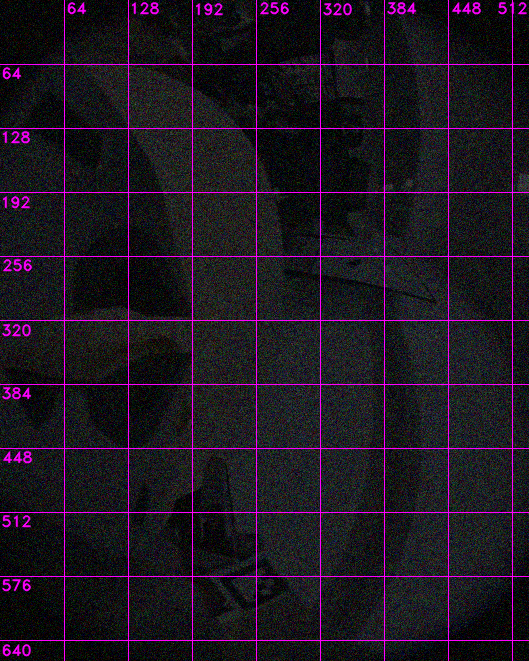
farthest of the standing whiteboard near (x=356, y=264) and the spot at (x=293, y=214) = The standing whiteboard near (x=356, y=264).
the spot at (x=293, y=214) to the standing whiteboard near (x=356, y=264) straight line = 606 millimeters.
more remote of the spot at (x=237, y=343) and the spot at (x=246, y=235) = The spot at (x=237, y=343).
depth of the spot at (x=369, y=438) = 556 millimeters.
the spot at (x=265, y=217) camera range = 411 millimeters.
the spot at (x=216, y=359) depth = 357 millimeters.
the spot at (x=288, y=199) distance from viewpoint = 815 millimeters.
